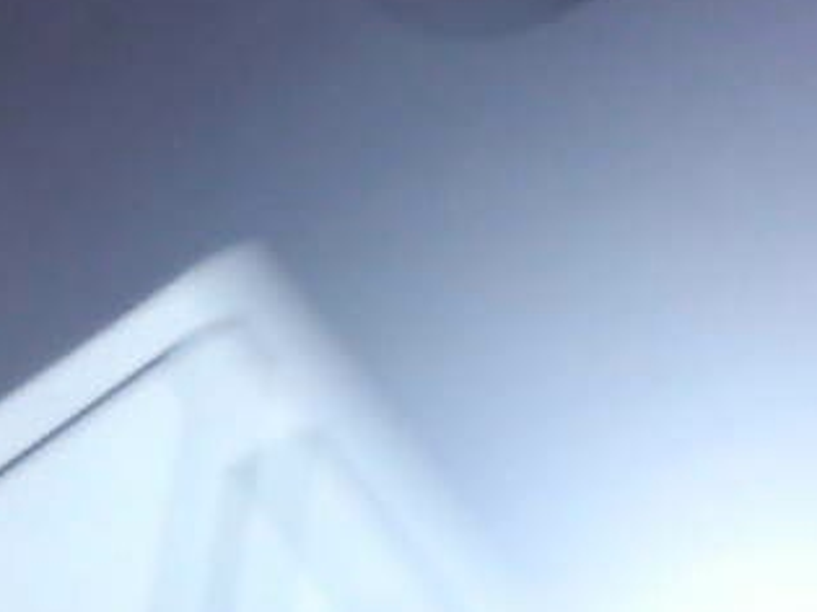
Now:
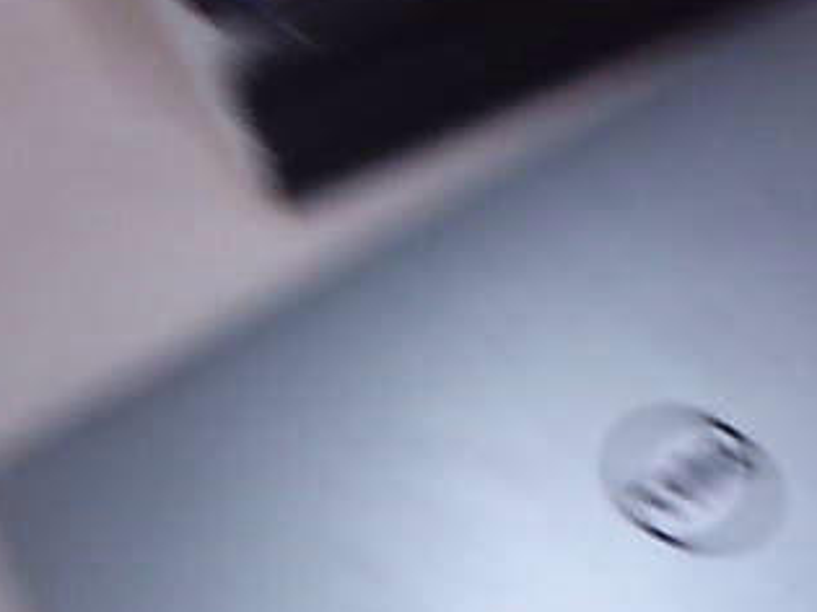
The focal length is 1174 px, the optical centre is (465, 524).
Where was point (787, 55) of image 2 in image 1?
out of view
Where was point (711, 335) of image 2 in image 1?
out of view
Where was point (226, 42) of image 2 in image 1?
out of view
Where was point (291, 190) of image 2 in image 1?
out of view
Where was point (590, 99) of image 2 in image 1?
out of view
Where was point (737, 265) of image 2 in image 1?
out of view
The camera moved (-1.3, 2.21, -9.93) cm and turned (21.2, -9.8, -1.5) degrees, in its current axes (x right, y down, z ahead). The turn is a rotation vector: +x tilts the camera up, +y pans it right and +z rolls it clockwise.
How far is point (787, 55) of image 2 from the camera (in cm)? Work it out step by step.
Match in image 1: out of view, so can't triangulate
Depth by eye ~ 36.4 cm
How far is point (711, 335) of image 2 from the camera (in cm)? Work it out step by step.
Match in image 1: out of view, so can't triangulate
Depth by eye ~ 32.3 cm
